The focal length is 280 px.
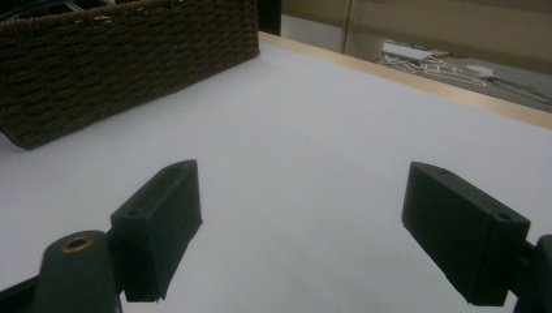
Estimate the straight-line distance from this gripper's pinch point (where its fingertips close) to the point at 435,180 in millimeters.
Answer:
48

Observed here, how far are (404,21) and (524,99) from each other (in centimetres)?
89.0

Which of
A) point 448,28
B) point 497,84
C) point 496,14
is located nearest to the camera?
point 496,14

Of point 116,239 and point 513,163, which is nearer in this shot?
point 116,239

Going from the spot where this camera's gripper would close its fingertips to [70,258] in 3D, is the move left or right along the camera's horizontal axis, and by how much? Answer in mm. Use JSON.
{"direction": "left", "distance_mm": 50}

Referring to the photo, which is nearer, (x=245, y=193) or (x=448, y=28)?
(x=245, y=193)

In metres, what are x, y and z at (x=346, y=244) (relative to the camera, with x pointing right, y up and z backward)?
(0.056, -0.068, -0.220)

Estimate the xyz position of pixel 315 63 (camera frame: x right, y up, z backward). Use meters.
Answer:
(0.069, 0.160, -0.487)

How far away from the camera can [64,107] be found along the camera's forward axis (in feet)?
1.05

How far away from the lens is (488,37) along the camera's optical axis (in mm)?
1262

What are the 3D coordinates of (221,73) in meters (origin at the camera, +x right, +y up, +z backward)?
(-0.086, 0.134, -0.458)

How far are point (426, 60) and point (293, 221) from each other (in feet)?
7.54

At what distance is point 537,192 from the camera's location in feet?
0.84

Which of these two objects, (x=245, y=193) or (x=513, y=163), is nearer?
(x=245, y=193)

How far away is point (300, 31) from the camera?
204.3 centimetres

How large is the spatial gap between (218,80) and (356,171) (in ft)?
0.88

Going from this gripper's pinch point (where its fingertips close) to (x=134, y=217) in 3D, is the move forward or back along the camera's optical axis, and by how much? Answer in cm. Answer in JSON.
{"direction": "back", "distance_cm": 4.7}

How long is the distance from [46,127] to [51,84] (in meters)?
0.05

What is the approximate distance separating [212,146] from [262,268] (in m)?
0.15

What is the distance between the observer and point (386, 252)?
21.4 cm

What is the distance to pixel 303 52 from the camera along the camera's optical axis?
22.08 inches

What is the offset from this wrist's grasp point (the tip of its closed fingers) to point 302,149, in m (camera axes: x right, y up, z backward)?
(0.021, 0.014, -0.197)

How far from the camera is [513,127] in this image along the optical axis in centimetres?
33.6

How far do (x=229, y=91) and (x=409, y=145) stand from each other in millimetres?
249

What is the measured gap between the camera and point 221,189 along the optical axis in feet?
0.87

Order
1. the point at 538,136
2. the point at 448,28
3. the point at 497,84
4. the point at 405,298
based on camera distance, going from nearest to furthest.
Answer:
the point at 405,298, the point at 538,136, the point at 448,28, the point at 497,84

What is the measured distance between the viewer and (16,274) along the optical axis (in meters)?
0.20
